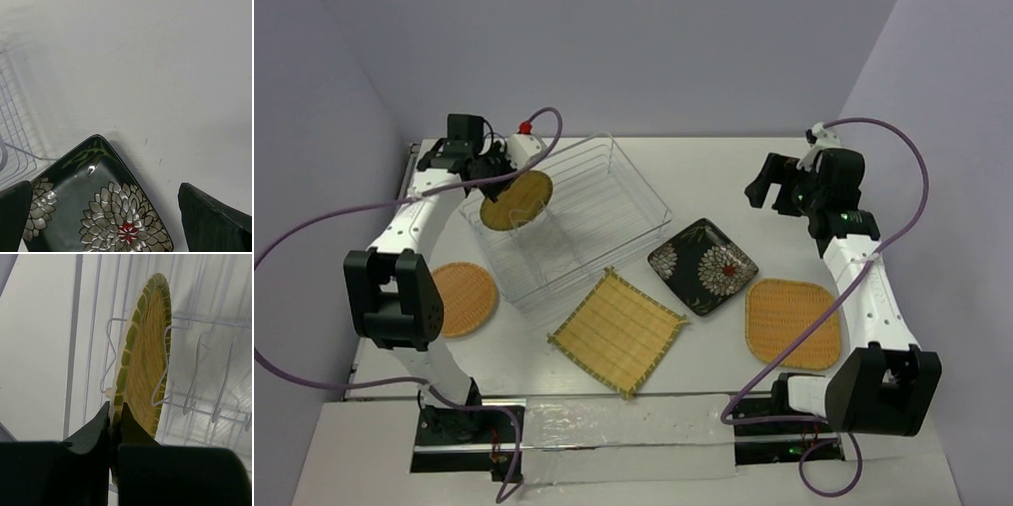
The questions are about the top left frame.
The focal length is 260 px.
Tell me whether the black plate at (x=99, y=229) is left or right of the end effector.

Left

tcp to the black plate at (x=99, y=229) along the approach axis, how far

Roughly 71 mm

